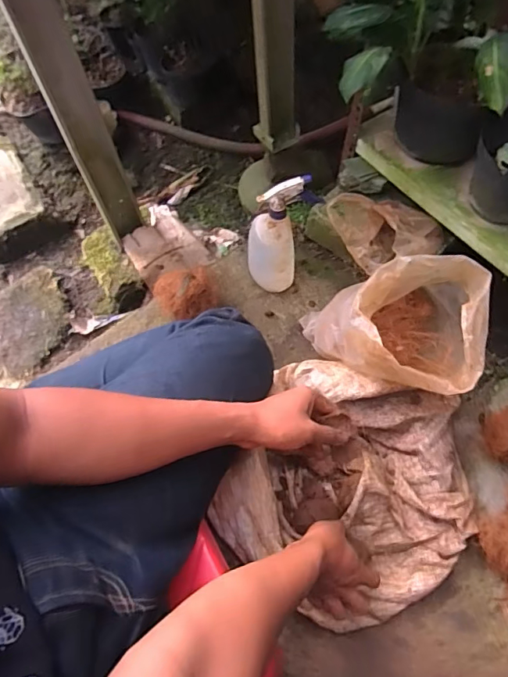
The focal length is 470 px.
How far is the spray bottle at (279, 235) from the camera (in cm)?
88.3
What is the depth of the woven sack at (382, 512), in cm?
71.8
